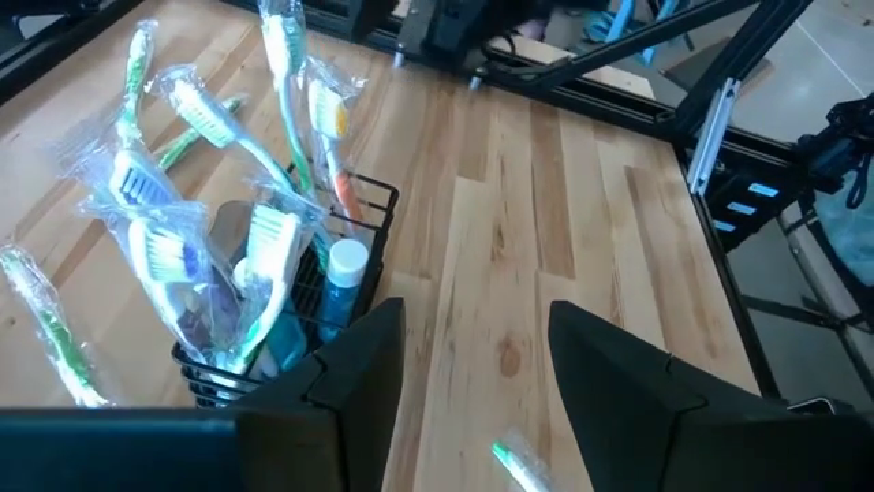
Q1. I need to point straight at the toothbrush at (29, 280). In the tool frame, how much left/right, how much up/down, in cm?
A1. 28.5 centimeters to the left, 6.4 centimeters down.

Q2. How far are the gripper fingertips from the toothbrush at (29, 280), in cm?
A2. 33.8 centimeters.

